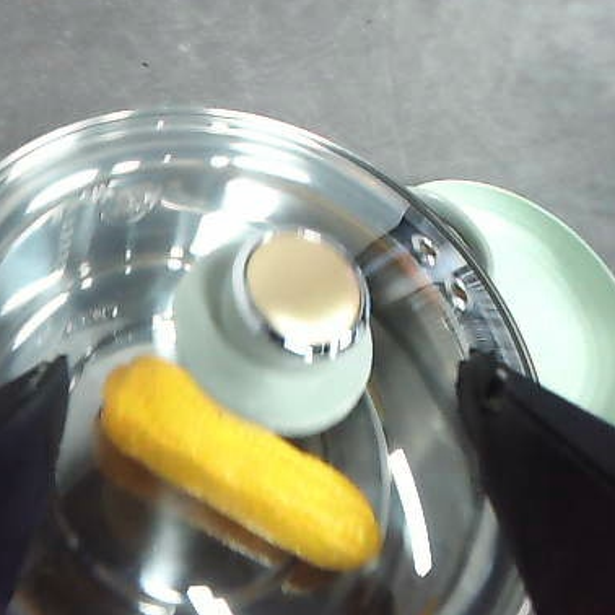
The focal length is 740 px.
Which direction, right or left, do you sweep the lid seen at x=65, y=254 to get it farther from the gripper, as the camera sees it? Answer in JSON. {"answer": "left"}
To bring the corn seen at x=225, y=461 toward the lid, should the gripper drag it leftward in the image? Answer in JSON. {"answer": "yes"}
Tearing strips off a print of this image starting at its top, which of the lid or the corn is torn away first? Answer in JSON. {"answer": "the lid"}
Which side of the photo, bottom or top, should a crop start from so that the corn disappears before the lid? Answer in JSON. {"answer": "bottom"}
